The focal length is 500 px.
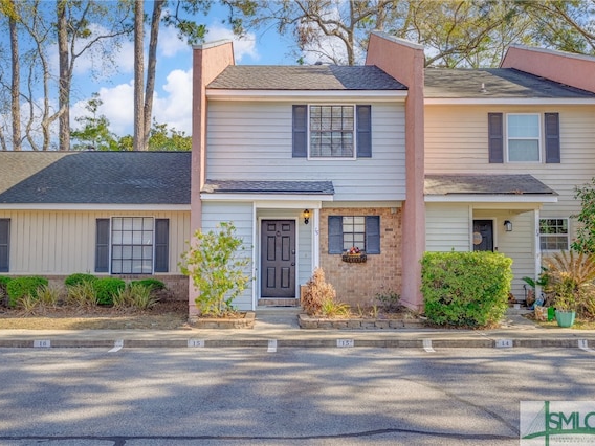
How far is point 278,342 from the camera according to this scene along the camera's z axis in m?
8.98

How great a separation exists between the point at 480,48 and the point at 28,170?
2044 centimetres

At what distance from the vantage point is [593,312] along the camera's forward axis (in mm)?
11052

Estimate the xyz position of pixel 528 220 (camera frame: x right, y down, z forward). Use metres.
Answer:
(6.06, -0.07, 13.31)

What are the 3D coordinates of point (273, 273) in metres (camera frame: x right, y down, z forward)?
(-0.59, 1.28, 12.66)

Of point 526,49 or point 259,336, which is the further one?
point 526,49

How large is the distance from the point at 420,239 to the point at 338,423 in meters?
7.10

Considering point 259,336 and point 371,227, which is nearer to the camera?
point 259,336

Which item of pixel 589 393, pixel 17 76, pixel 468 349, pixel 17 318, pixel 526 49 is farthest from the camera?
pixel 17 76

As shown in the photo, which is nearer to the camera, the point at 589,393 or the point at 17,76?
the point at 589,393

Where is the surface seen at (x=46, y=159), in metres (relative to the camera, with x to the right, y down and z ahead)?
(-8.08, -2.04, 16.17)

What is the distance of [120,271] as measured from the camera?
13.7 m

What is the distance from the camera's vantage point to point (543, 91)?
534 inches

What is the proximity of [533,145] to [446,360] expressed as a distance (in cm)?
779

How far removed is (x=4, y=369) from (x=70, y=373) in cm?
113

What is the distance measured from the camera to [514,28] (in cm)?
2372

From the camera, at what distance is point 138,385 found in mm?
6417

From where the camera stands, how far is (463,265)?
1021 cm

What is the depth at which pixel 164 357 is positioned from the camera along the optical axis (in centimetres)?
812

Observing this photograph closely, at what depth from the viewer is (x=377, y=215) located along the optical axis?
1285cm

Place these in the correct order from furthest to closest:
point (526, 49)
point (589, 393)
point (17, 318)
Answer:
point (526, 49) → point (17, 318) → point (589, 393)

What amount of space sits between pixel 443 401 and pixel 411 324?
189 inches

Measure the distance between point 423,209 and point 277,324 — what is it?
426 centimetres
